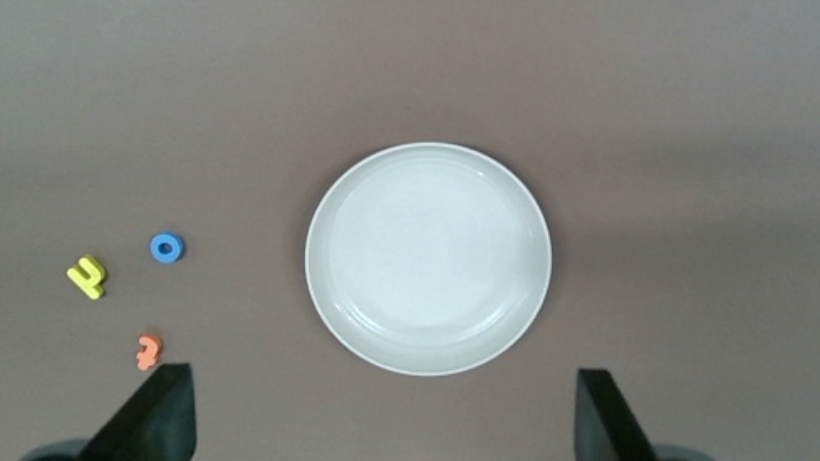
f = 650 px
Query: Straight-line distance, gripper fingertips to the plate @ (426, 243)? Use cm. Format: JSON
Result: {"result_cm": 37.7}
